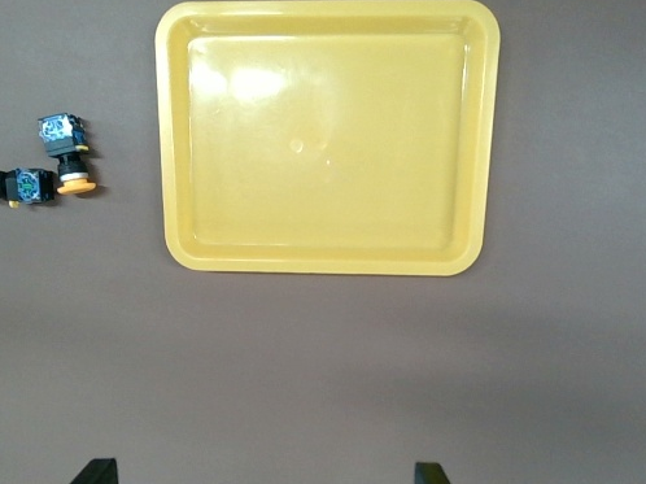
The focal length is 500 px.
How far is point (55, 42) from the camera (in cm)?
52.9
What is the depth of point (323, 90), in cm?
51.9
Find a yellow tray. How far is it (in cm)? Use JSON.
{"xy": [324, 125], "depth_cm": 52.7}
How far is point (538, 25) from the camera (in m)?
0.49
